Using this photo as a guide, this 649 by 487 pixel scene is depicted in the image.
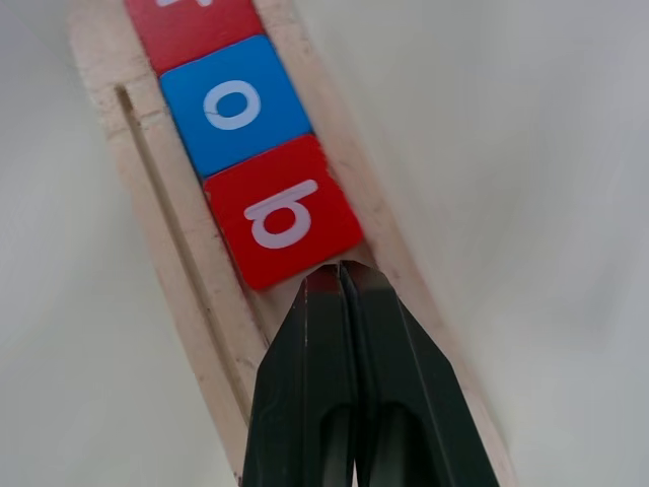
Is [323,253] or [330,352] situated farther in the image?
[323,253]

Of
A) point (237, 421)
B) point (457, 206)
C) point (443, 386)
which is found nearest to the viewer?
point (443, 386)

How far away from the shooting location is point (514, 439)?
4.45 inches

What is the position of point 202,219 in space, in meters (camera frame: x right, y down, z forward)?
(-0.030, -0.006, 0.103)

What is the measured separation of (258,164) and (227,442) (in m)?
0.069

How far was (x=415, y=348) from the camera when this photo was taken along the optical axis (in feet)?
0.214

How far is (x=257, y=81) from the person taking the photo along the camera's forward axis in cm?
10.5

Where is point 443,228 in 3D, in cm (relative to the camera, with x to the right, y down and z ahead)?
(3.9, -0.4, 12.4)

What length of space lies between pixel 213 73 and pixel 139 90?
2.1 cm

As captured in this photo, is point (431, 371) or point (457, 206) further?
point (457, 206)

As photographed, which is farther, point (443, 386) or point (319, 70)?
point (319, 70)

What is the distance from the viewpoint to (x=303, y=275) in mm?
98

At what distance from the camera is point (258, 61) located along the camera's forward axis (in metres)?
0.106

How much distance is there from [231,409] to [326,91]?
0.280 ft

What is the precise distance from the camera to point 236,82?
0.105m

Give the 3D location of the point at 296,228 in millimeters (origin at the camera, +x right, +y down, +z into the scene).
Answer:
(-6, -4, 100)

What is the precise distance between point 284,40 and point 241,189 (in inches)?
1.74

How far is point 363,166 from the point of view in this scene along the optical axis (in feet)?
0.347

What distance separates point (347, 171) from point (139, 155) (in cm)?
5.5

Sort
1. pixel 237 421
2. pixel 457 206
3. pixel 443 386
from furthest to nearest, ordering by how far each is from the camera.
pixel 457 206 > pixel 237 421 > pixel 443 386

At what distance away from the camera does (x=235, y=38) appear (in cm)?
10.8

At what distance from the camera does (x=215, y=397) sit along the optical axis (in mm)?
98

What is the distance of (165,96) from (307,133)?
3.9cm
